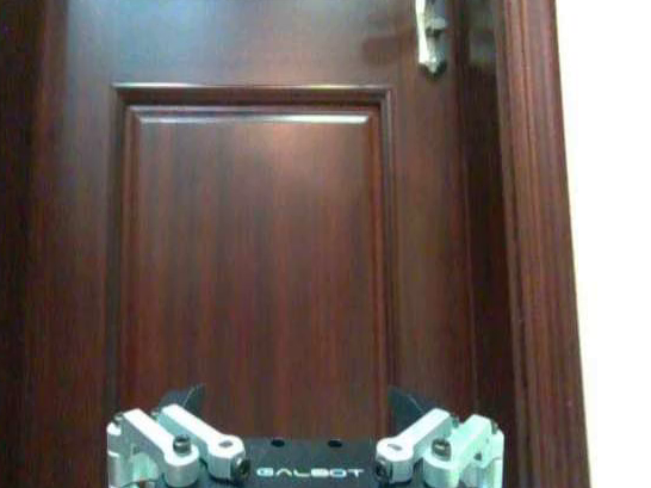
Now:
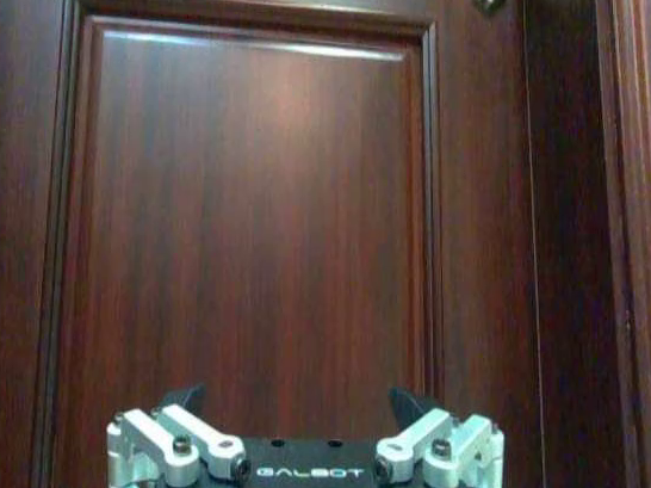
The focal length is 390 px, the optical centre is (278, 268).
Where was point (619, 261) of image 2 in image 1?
[515, 276]
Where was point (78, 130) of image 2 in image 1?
[125, 196]
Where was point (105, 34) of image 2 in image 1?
[142, 120]
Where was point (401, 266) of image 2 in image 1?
[367, 282]
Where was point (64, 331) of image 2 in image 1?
[123, 344]
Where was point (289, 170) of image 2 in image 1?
[281, 214]
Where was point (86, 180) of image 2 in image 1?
[132, 233]
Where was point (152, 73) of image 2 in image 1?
[176, 148]
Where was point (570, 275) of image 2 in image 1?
[490, 283]
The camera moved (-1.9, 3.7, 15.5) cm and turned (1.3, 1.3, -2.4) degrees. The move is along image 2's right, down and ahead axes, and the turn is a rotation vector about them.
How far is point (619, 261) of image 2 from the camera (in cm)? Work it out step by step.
In image 1: (515, 276)
Lens distortion: small
With the camera's turn undone = (515, 276) rotated by (-1.3, -1.3, 2.4) degrees = (503, 294)
Parallax in x = 503 - 619 = -116 px
Pixels from centre = 503 - 278 = 225 px
Depth = (focal length × move right - pixels from centre × move ahead) / parallax = (390 × (-1.9) - 225 × 15.5) / (-116) = (-741 - 3487.5) / (-116) = -4228.5 / (-116) = 36.5 cm
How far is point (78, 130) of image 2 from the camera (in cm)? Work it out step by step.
In image 1: (125, 196)
Lens distortion: small, but non-square pixels can throw off triangulation
Depth ≈ 43.8 cm
